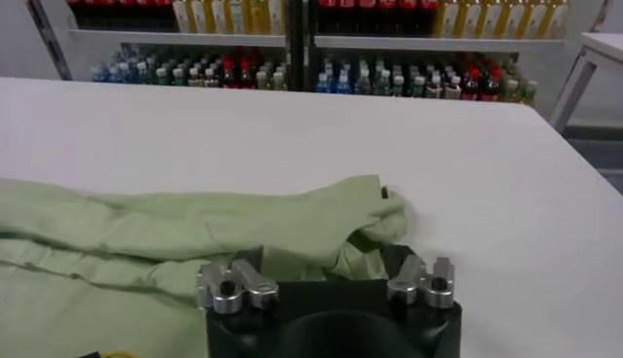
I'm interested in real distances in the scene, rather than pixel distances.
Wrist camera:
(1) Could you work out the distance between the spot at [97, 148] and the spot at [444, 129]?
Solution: Around 49 cm.
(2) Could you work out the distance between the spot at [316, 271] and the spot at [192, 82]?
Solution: Around 127 cm.
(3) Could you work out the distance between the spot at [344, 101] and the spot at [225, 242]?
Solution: Around 35 cm.
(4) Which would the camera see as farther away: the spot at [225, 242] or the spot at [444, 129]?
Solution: The spot at [444, 129].
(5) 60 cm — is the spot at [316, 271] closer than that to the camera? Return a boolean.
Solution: True
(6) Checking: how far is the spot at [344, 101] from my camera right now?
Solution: Around 55 cm.
